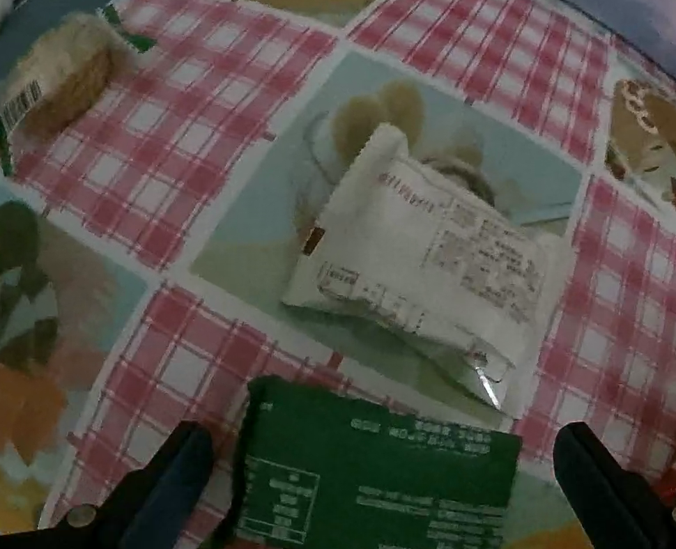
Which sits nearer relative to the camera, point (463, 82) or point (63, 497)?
point (63, 497)

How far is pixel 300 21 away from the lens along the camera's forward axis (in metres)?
0.174

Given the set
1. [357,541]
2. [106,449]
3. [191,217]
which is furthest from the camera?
[191,217]

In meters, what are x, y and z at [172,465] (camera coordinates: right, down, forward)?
(-0.039, 0.042, 0.085)

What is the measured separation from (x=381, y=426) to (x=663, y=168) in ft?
0.647

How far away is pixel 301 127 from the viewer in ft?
0.506

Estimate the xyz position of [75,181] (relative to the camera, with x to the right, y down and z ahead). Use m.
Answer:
(-0.102, -0.037, 0.140)

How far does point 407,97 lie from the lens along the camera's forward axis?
16.4cm

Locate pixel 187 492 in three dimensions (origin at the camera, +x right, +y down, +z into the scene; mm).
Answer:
(-38, 53, 91)

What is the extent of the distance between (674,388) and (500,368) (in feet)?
0.308

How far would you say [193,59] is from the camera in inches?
6.39

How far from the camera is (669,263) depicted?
15.3 centimetres

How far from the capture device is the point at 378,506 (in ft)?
0.304

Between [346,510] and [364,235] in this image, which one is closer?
[346,510]

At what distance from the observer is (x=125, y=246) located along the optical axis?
134mm

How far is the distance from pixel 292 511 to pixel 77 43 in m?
0.190

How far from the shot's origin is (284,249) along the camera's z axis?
138 millimetres

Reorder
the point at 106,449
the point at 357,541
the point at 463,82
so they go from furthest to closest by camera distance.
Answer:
the point at 463,82 → the point at 106,449 → the point at 357,541

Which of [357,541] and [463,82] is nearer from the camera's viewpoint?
[357,541]

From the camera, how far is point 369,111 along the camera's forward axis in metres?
0.159

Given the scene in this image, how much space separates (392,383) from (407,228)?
47mm

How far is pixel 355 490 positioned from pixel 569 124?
0.178m

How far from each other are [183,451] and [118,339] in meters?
0.051
